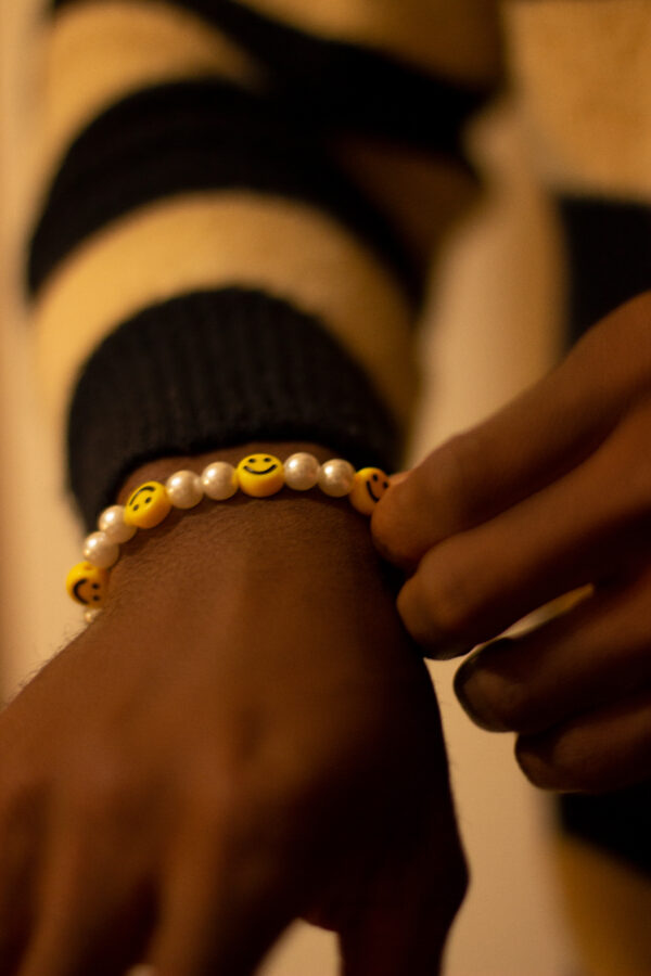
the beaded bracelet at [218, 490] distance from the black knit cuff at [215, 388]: 1.4in
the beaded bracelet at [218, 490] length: 2.9in
